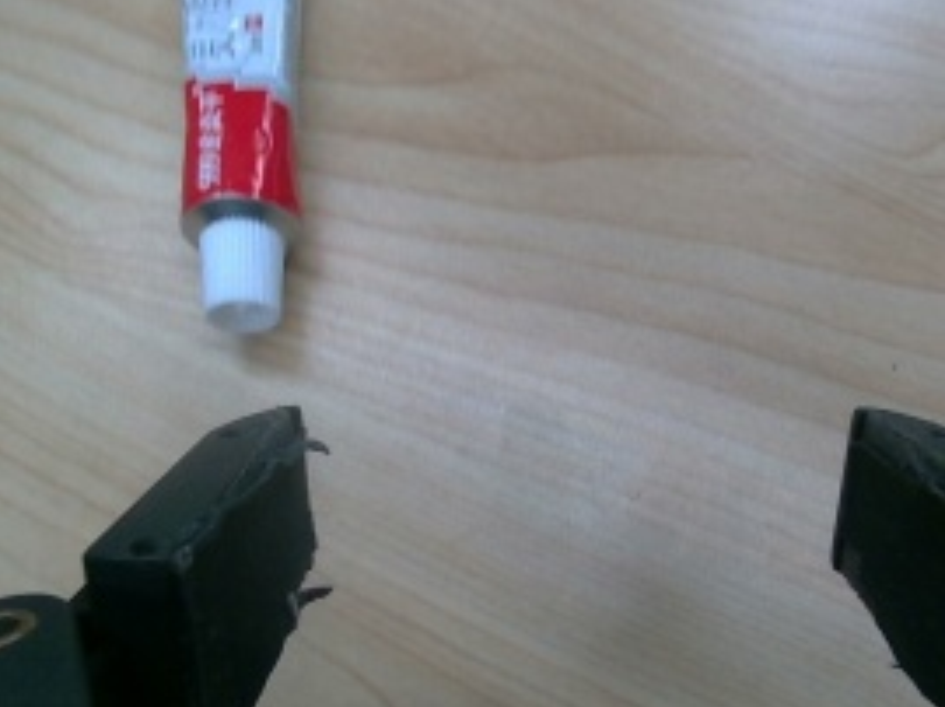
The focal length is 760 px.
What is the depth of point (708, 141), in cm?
16.5
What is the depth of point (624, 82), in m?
0.168
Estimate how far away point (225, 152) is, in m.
0.137
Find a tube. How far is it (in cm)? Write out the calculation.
Location: (239, 194)
Opposite edges: (183, 162), (292, 162)
Span in the image = 292 - 183 = 109 px
Actual span ≈ 1.9 cm
Depth = focal length × actual span / span in the image = 760 × 1.9 / 109 = 13.2 cm
